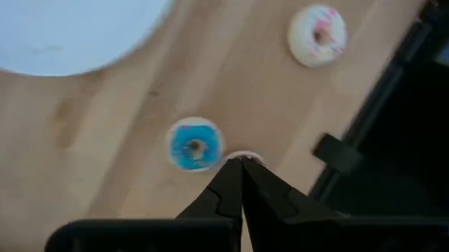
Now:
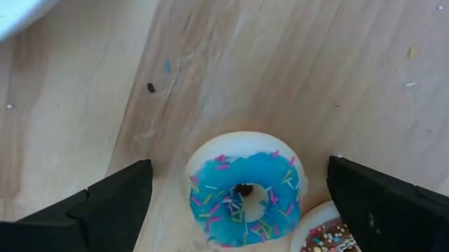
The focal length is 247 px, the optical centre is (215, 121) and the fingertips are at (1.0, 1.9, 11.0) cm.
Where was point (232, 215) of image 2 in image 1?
[187, 156]
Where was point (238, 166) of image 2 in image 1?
[192, 130]
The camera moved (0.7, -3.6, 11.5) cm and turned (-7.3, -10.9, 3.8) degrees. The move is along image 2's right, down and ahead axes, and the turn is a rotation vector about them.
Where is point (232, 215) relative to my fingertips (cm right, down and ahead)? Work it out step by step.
Same point in image 1: (187, 156)
Lens distortion: small
Corrected for the turn = (187, 156) rotated by (7.3, 10.9, -3.8) degrees = (236, 124)
Shift in y = 124 - 215 = -91 px
Pixels from centre = 124 - 121 = 3 px
Depth = (focal length · move down - pixels from centre · move ahead) / shift = (247 · (-3.6) - 3 · 11.5) / (-91) = (-889.2 - 34.5) / (-91) = -923.7 / (-91) = 10.2 cm
Right of the camera = (x - centre x) · depth / focal length = (232 - 215) · 10.2 / 247 = 0.7 cm
Down from the camera = (y - centre y) · depth / focal length = (215 - 121) · 10.2 / 247 = 3.9 cm
From the fingertips = (right, down, depth) - fingertips = (0.7, 3.9, 10.2) - (1.0, 1.9, 11.0) = (-0.3, 2.0, -0.8) cm
Would the fingertips close on that exact spot? maybe
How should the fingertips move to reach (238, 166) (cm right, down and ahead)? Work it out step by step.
Same point in image 1: (192, 130)
Lens distortion: small
Corrected for the turn = (192, 130) rotated by (7.3, 10.9, -3.8) degrees = (239, 98)
Shift in y = 98 - 166 = -68 px
Pixels from centre = 98 - 121 = -23 px
Depth = (focal length · move down - pixels from centre · move ahead) / shift = (247 · (-3.6) - (-23) · 11.5) / (-68) = (-889.2 - (-264.5)) / (-68) = -624.7 / (-68) = 9.2 cm
Right of the camera = (x - centre x) · depth / focal length = (238 - 215) · 9.2 / 247 = 0.9 cm
Down from the camera = (y - centre y) · depth / focal length = (166 - 121) · 9.2 / 247 = 1.7 cm
From the fingertips = (right, down, depth) - fingertips = (0.9, 1.7, 9.2) - (1.0, 1.9, 11.0) = (-0.1, -0.2, -1.8) cm
Would the fingertips close on that exact spot? yes
